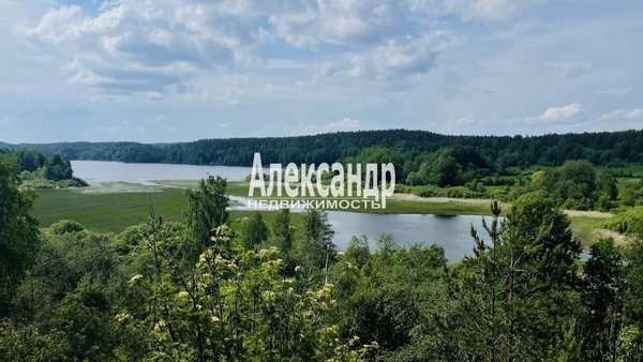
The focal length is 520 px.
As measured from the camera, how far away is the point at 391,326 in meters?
21.5

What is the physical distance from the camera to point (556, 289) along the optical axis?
2159 centimetres

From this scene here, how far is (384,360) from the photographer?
19094 mm

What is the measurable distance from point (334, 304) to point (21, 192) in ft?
64.5

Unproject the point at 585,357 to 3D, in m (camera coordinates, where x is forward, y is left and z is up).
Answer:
(10.55, -5.37, -3.59)

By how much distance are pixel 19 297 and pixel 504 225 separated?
848 inches

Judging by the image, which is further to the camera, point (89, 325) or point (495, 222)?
point (89, 325)

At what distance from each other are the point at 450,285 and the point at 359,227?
5600 cm

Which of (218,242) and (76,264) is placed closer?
(218,242)

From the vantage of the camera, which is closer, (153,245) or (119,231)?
(153,245)

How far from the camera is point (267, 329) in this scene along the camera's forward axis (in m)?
7.08

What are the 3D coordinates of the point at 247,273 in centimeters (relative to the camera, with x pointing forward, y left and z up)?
(750, 108, -134)

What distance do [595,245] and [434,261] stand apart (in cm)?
1180

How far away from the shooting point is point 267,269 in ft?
23.8

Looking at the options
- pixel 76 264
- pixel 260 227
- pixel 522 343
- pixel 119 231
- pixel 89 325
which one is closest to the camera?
pixel 522 343

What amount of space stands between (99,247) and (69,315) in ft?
67.3

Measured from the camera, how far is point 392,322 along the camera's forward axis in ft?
70.2

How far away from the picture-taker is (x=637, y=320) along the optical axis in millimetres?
22547

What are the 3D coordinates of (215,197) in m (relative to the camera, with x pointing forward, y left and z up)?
(38.44, 7.82, -1.23)

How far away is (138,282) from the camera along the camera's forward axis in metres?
7.36

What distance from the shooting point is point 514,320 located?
9797 millimetres

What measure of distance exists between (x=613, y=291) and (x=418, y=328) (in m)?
11.5

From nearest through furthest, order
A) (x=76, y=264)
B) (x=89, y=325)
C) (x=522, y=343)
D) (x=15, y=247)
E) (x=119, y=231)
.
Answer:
(x=522, y=343)
(x=89, y=325)
(x=15, y=247)
(x=76, y=264)
(x=119, y=231)
